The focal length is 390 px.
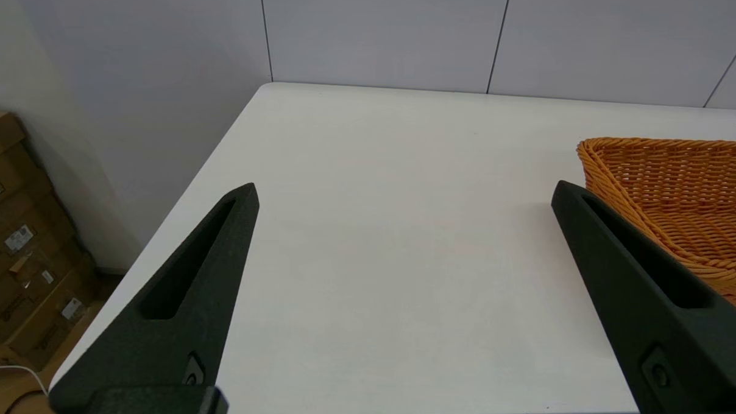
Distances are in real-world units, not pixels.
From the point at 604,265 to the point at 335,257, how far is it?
30.6 cm

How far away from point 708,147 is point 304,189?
1.496 feet

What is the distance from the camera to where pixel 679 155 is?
42.3 cm

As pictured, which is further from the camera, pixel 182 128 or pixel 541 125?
pixel 182 128

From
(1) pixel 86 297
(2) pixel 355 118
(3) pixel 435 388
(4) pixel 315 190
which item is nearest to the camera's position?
(3) pixel 435 388

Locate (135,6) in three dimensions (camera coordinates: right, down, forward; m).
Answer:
(-0.353, -0.305, 0.609)

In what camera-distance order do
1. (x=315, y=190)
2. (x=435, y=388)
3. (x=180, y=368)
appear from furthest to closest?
(x=315, y=190)
(x=435, y=388)
(x=180, y=368)

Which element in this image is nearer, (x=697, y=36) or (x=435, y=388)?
(x=435, y=388)

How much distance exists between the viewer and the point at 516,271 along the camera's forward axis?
381mm

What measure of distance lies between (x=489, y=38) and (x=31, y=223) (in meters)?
0.971

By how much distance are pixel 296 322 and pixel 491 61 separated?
53.8 cm

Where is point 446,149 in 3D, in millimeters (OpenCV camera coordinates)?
(110, -80, 543)

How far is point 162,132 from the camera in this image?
750 millimetres

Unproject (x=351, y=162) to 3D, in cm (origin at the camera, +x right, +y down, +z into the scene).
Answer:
(-2.0, -5.7, 50.8)

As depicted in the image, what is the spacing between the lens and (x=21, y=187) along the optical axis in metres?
0.804

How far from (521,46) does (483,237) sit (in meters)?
0.386

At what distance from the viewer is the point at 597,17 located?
0.598 meters

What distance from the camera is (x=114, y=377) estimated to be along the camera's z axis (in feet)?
0.205

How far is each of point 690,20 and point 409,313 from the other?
0.658 meters

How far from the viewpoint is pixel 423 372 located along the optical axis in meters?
0.299

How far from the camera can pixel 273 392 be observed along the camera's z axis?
0.283 meters

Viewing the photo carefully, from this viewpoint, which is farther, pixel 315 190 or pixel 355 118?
pixel 355 118

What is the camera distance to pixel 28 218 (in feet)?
2.719
